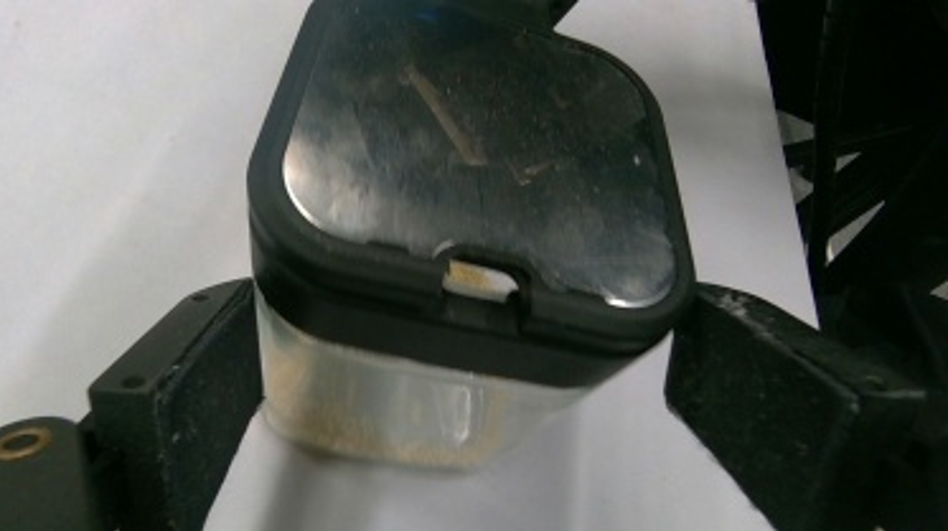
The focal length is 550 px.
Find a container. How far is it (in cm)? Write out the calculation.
Location: (474, 268)
Edge pixels: (252, 233), (684, 233)
Apparent size = 684 − 252 = 432 px
Real size ≈ 6.7 cm
Distance = focal length × real size / apparent size = 550 × 6.7 / 432 = 8.5 cm
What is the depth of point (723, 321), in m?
0.086
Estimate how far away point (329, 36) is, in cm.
10.6
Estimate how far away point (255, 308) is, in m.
0.094
